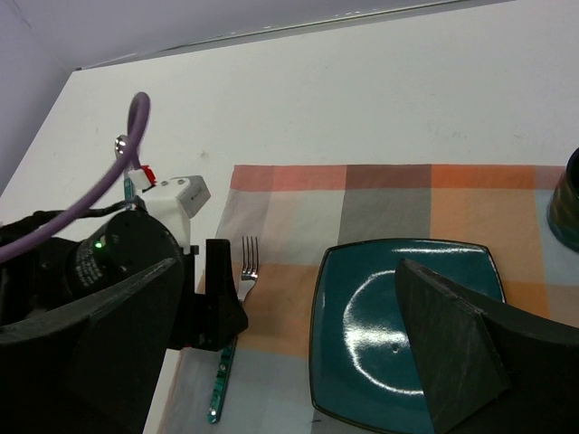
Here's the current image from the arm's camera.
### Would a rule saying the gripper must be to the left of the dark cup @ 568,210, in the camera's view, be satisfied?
yes

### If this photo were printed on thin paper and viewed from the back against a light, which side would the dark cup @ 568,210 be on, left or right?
left

